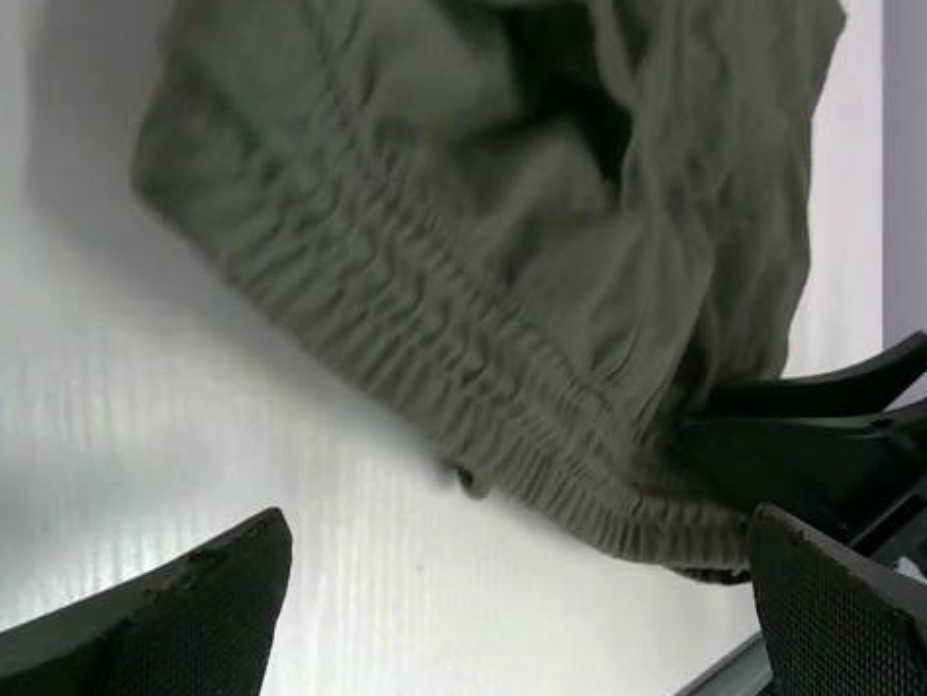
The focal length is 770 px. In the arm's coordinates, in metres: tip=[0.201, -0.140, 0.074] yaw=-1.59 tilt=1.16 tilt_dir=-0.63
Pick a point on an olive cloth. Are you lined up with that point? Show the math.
Olive cloth: pixel (506, 175)
Going straight down, the gripper lands at: (295, 491)
Error right in the picture ≈ 0.069 m
Error up in the picture ≈ 0.089 m
Picture right, in the arm's axes = (cos(yaw), sin(yaw)) = (cos(-1.59), sin(-1.59)) = (-0.019, -1.000)
Picture up, in the arm's axes = (-sin(yaw), cos(yaw)) = (1.000, -0.019)
Move = error right × picture right + error up × picture up = 0.069 × (-0.019, -1.000) + 0.089 × (1.000, -0.019) = (0.088, -0.071) m
New position = tip + move = (0.201, -0.140) + (0.088, -0.071) = (0.289, -0.211) m
Distance to move = √(0.088² + (-0.071)²) = 0.113 m
Lined up (within 0.02 m)? 0.113 ≥ 0.02, so no
